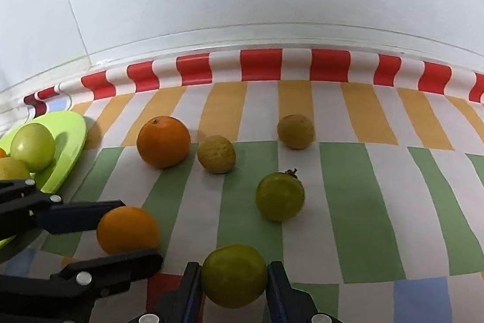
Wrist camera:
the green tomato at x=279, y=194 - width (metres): 0.029
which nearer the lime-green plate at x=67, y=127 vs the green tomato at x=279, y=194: green tomato
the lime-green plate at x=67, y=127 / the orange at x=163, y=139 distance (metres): 0.151
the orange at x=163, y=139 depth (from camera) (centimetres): 18.6
